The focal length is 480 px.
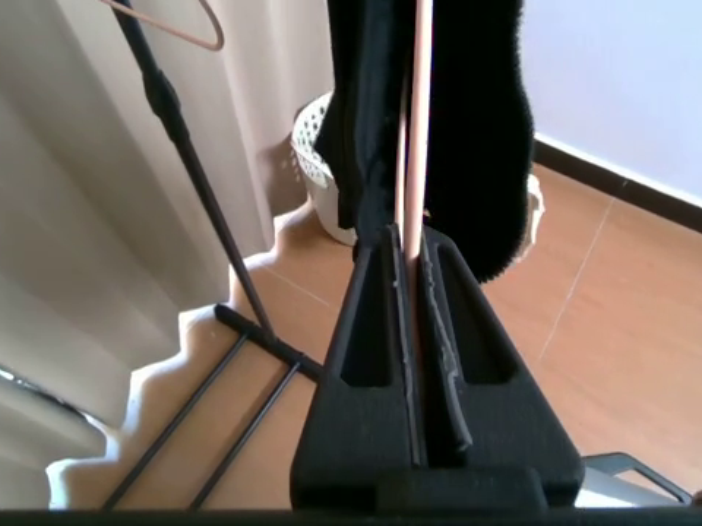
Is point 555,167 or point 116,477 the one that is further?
point 555,167

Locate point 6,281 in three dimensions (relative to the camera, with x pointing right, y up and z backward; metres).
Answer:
(-0.590, -0.032, -0.839)

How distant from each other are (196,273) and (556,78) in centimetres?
111.3

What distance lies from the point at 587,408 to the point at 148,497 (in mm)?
1074

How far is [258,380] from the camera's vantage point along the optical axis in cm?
126.1

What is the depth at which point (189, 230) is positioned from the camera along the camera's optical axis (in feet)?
3.64

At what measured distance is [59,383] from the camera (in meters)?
0.99

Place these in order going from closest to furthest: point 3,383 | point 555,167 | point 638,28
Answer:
point 3,383 → point 638,28 → point 555,167

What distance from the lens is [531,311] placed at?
1298 mm

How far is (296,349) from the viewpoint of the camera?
127.4 cm

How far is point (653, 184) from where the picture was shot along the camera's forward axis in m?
1.38

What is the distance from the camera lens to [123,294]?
1032 millimetres

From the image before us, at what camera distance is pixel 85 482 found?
3.775ft

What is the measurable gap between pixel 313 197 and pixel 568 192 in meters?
0.83

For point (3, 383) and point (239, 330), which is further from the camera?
point (239, 330)

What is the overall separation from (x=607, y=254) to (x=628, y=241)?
0.291 ft

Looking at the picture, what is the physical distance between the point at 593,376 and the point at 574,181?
0.66 metres

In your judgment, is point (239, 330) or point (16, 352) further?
point (239, 330)

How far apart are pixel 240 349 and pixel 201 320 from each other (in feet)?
0.50

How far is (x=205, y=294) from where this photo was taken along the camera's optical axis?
1.30 meters

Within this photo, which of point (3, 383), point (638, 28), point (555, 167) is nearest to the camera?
point (3, 383)

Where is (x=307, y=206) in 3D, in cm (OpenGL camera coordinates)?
(-13.2, 17.7, -150.4)

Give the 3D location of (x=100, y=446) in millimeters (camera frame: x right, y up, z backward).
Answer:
(-603, -443, -1167)
